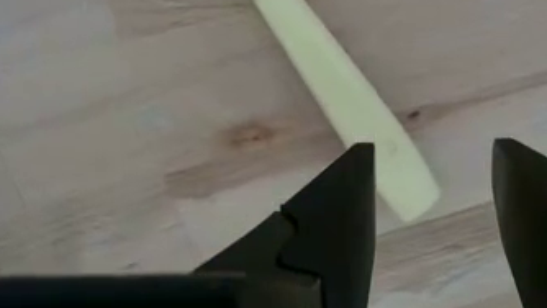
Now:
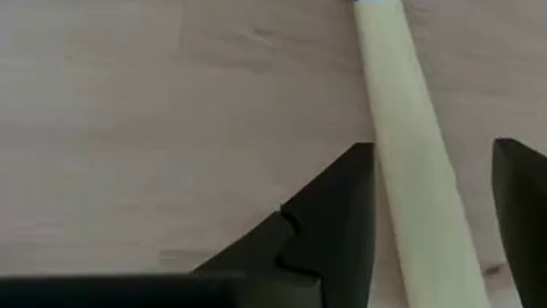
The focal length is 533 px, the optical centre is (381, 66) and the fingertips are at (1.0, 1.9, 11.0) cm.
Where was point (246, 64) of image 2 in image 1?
[170, 26]
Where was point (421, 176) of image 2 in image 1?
[320, 63]
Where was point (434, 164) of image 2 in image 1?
[331, 54]
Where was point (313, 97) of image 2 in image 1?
[227, 33]
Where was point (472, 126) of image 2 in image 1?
[353, 16]
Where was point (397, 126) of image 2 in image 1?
[294, 38]
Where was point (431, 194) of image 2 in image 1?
[332, 73]
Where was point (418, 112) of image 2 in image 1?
[305, 21]
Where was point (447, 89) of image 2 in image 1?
out of view
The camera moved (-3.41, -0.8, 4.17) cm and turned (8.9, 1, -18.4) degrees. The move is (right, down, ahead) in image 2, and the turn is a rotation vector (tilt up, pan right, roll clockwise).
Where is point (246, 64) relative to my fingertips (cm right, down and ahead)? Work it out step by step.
In image 1: (170, 26)
Lens distortion: small
Corrected for the turn = (170, 26) rotated by (-8.9, -1, 18.4) degrees = (172, 42)
Disparity in x = 172 − 246 = -74 px
Pixels from centre = 172 − 381 = -209 px
Depth = (focal length × move right − pixels from centre × move ahead) / disparity = (533 × (-3.41) − (-209) × 4.17) / (-74) = (-1817.53 − (-871.53)) / (-74) = -946 / (-74) = 12.8 cm
Right of the camera = (x − centre x) × depth / focal length = (246 − 381) × 12.8 / 533 = -3.2 cm
Down from the camera = (y − centre y) × depth / focal length = (64 − 66) × 12.8 / 533 = 0.0 cm
Offset = (right, down, depth) − fingertips = (-3.2, 0.0, 12.8) − (1.0, 1.9, 11.0) = (-4.2, -1.9, 1.8) cm
Is that point where the fingertips would close? no
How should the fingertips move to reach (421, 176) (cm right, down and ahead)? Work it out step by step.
In image 1: (320, 63)
Lens distortion: small
Corrected for the turn = (320, 63) rotated by (-8.9, -1, 18.4) degrees = (301, 124)
Disparity in x = 301 − 421 = -120 px
Pixels from centre = 301 − 381 = -80 px
Depth = (focal length × move right − pixels from centre × move ahead) / disparity = (533 × (-3.41) − (-80) × 4.17) / (-120) = (-1817.53 − (-333.6)) / (-120) = -1483.93 / (-120) = 12.4 cm
Right of the camera = (x − centre x) × depth / focal length = (421 − 381) × 12.4 / 533 = 0.9 cm
Down from the camera = (y − centre y) × depth / focal length = (176 − 66) × 12.4 / 533 = 2.6 cm
Offset = (right, down, depth) − fingertips = (0.9, 2.6, 12.4) − (1.0, 1.9, 11.0) = (-0.1, 0.7, 1.4) cm
Is that point where the fingertips would close? maybe
